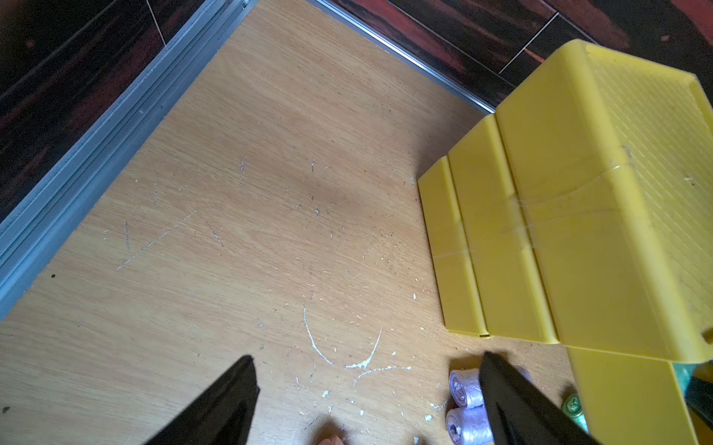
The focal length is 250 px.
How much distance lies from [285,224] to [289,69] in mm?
228

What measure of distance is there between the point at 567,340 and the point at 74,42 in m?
0.506

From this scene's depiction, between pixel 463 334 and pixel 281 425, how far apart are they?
21.8 cm

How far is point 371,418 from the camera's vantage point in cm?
27.9

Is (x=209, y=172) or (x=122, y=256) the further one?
(x=209, y=172)

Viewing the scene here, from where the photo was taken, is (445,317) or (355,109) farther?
(355,109)

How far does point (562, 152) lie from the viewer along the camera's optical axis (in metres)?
0.186

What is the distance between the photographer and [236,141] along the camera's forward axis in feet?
1.041

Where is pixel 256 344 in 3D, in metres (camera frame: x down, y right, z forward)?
(0.118, -0.115, 0.264)

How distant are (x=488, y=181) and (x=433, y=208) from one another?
98 mm

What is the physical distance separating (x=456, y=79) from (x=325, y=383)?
1.735 feet

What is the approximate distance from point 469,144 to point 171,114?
0.352 meters

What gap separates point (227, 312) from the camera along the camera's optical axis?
0.264 meters

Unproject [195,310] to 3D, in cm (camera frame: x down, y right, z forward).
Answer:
(8.2, -17.4, 25.5)

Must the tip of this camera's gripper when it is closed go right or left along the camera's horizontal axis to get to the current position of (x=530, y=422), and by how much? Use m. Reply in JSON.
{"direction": "right", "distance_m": 0.044}

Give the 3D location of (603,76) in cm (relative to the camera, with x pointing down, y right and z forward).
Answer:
(-10.5, 17.8, 18.7)

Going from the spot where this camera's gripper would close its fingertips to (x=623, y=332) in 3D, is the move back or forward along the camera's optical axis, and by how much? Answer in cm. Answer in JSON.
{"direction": "forward", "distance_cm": 6.0}

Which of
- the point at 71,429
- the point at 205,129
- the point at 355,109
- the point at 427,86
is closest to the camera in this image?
the point at 71,429

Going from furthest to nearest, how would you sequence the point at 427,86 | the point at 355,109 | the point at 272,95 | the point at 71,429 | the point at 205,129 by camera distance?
the point at 427,86, the point at 355,109, the point at 272,95, the point at 205,129, the point at 71,429

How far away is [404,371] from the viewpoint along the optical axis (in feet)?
1.000

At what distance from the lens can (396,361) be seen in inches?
12.00

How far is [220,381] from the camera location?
8.4cm

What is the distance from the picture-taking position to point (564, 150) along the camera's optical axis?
185mm

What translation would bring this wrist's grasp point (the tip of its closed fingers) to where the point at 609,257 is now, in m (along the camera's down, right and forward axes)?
(-0.031, 0.156, 0.065)

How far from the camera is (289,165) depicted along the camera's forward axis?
33.0 cm

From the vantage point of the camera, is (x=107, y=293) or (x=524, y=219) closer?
(x=524, y=219)

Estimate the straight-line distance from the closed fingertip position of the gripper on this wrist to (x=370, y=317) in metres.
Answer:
0.221
